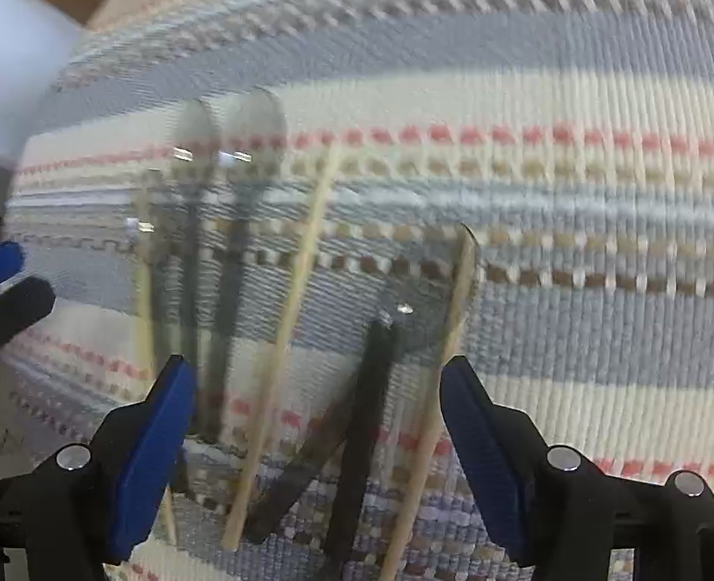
The picture puts the spot at (401,261) at a depth of 18.6 centimetres.
The spot at (517,426) sits 9.2 centimetres from the camera.
Along the camera's viewing axis, the spot at (144,227) is 23.9 centimetres out.
Out of the spot at (178,296) and the spot at (527,281), the one further from the camera is the spot at (178,296).
The camera's distance to the spot at (383,435) comes out to 18.1 centimetres.
From where the picture was taken, the spot at (442,471) is about 17.2 centimetres away.
